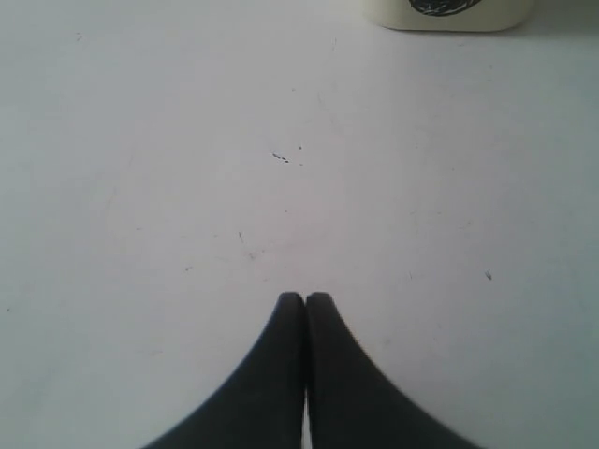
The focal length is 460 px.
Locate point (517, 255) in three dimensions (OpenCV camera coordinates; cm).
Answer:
(12.1, 2.9, 25.7)

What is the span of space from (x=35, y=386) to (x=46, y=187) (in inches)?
5.43

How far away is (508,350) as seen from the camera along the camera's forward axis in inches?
8.72

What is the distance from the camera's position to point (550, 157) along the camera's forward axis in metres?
0.306

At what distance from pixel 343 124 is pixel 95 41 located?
10.27 inches

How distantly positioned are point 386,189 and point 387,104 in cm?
8.9

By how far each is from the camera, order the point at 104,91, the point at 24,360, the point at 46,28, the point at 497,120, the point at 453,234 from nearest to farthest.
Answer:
the point at 24,360, the point at 453,234, the point at 497,120, the point at 104,91, the point at 46,28

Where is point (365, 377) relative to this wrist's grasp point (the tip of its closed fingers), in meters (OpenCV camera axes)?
(0.010, -0.003, -0.041)

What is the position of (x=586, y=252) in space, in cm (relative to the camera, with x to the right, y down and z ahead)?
(15.9, 2.7, 25.6)

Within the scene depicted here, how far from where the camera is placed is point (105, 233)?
0.923 feet

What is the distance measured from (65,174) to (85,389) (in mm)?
157

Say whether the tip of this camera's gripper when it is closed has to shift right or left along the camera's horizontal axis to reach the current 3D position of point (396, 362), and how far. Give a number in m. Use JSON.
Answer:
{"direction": "right", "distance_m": 0.045}

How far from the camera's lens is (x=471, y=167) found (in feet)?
0.994

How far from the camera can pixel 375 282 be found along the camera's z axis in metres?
0.249

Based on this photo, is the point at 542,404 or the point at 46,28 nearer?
the point at 542,404

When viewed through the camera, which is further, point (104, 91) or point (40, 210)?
point (104, 91)

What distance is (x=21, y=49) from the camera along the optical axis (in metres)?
0.433

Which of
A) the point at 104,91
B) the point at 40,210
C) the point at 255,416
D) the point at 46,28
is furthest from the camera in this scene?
the point at 46,28

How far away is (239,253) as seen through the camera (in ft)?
0.874

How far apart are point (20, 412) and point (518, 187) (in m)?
0.297

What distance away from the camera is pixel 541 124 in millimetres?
328

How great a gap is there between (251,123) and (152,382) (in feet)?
0.634

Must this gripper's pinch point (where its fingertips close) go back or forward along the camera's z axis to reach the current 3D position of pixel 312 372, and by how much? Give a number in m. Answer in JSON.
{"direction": "back", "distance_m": 0.032}

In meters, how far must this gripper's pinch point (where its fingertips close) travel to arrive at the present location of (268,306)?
0.126

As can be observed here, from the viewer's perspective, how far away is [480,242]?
263mm

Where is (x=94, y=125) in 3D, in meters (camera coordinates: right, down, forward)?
(-0.154, -0.059, 0.351)

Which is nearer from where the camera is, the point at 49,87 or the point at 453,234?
the point at 453,234
